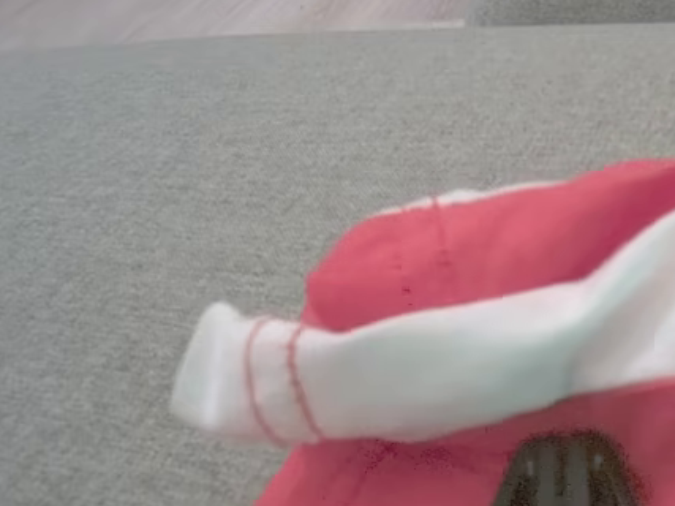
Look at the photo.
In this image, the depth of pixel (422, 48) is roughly 24.3 cm.
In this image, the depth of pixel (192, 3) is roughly 149.3 cm.
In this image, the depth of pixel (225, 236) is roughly 18.7 cm.
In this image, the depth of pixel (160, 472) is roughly 13.5 cm.
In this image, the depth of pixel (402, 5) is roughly 123.5 cm.
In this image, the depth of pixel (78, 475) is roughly 14.2 cm.
